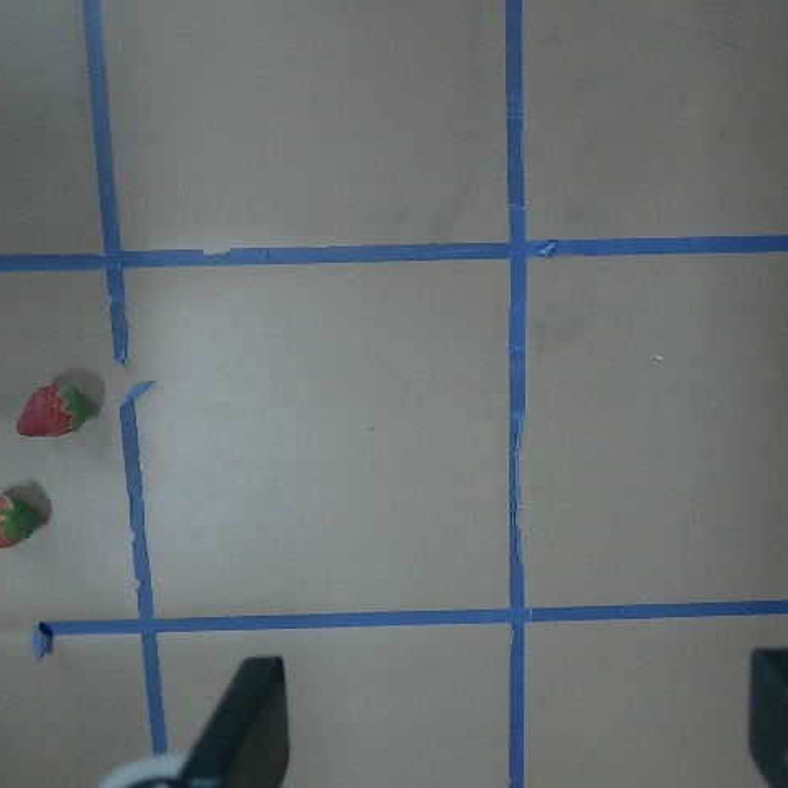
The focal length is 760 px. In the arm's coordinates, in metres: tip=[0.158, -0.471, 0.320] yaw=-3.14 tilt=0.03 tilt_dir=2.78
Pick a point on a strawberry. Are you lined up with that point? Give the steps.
Strawberry: pixel (56, 409)
Going straight down, the gripper lands at: (467, 429)
Offset right in the image ≈ -0.242 m
Offset up in the image ≈ 0.022 m
Image right, in the arm's axes = (cos(yaw), sin(yaw)) = (cos(-3.14), sin(-3.14)) = (-1.000, -0.002)
Image up, in the arm's axes = (-sin(yaw), cos(yaw)) = (0.002, -1.000)
Move = offset right * image right + offset up * image up = -0.242 * (-1.000, -0.002) + 0.022 * (0.002, -1.000) = (0.242, -0.022) m
Target = tip + move = (0.158, -0.471) + (0.242, -0.022) = (0.400, -0.493) m
Length of the move = sqrt(0.242^2 + (-0.022)^2) = 0.243 m
Lined up (within 0.02 m)? 0.243 >= 0.02, so no
